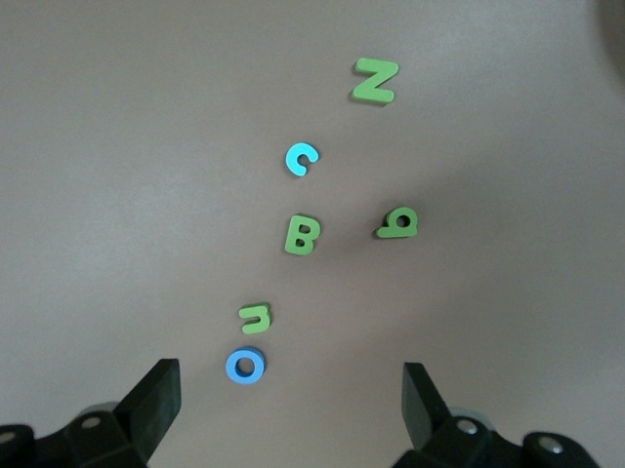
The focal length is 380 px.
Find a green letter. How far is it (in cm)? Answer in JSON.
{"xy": [305, 229], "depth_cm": 31.4}
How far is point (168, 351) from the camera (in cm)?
32.7
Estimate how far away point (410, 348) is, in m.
0.336
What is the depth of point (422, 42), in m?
0.292
